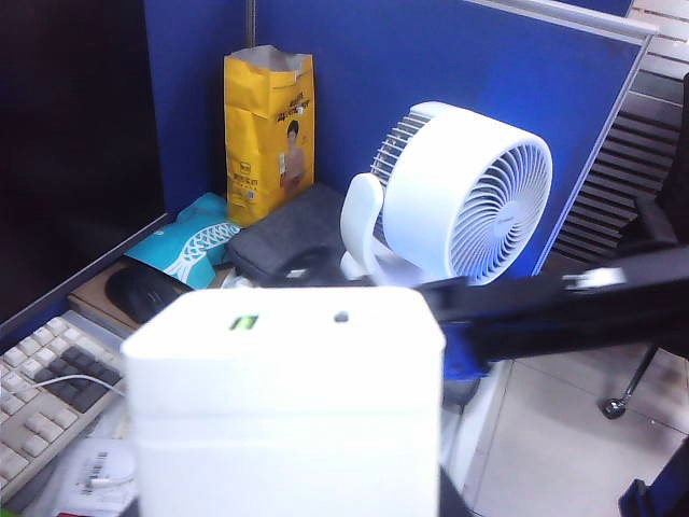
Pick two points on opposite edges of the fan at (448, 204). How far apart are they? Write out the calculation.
True size ≈ 23.7 cm
Opposite edges: (355, 178), (534, 229)
Size in the image = sqrt((534 - 355)^2 + (229 - 178)^2) = 186 px
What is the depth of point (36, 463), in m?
0.519
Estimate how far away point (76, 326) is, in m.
0.641
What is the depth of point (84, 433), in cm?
57.4
